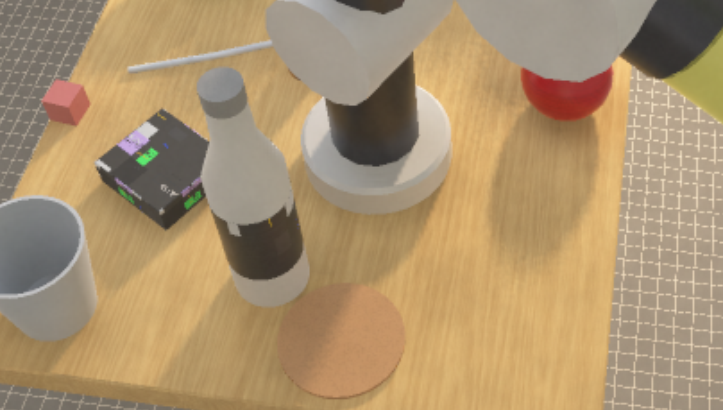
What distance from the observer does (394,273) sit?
0.925 m

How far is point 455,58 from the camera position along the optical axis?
3.456 ft

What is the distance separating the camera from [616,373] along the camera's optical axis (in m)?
1.511

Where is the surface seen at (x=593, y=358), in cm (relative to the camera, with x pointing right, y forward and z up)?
(17.5, 86.5, -11.7)

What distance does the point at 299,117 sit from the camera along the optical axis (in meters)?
1.028

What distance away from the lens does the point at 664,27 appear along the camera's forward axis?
530 millimetres

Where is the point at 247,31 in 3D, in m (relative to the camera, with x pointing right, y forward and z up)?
(-0.107, 1.095, 0.165)

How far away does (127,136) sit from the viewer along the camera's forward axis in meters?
0.995

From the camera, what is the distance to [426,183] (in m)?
0.945

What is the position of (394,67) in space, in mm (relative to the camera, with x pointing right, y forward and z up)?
(24, 836, 101)

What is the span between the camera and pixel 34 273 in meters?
0.941

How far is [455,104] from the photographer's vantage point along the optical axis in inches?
40.20
